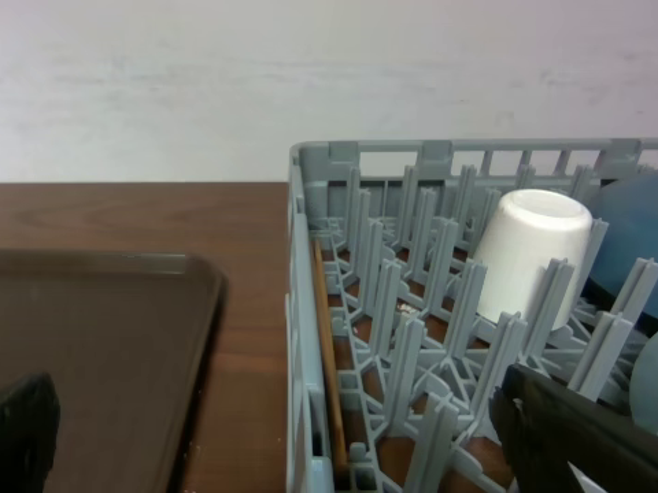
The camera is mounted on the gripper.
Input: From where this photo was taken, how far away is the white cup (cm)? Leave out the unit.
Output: 28.7
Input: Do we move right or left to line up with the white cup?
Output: right
